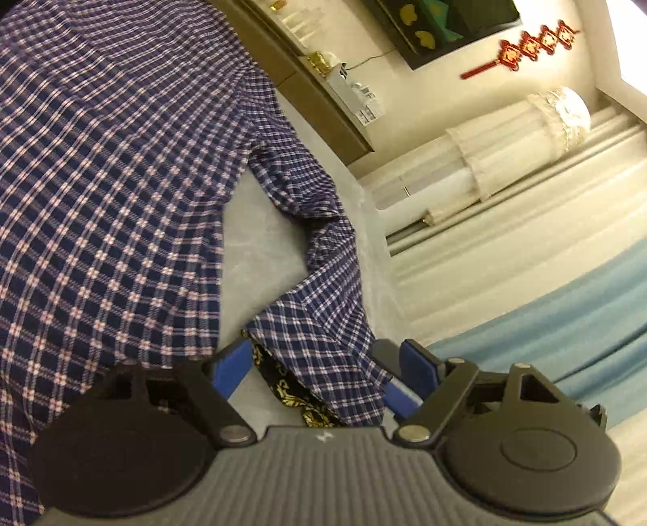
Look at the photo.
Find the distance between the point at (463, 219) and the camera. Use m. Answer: approx. 1.65 m
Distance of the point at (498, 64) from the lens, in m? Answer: approx. 1.30 m
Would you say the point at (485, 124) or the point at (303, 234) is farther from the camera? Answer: the point at (485, 124)
